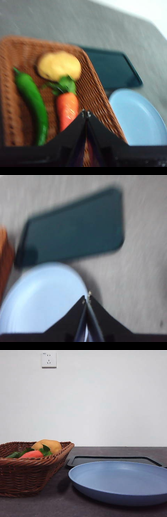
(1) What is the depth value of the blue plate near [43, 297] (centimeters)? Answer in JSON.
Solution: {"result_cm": 34.2}
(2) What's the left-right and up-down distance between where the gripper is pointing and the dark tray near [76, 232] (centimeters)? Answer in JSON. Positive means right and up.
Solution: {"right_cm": -2.2, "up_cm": 0.8}
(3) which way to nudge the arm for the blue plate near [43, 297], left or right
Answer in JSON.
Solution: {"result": "left"}
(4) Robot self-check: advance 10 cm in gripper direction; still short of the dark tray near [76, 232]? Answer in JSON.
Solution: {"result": true}
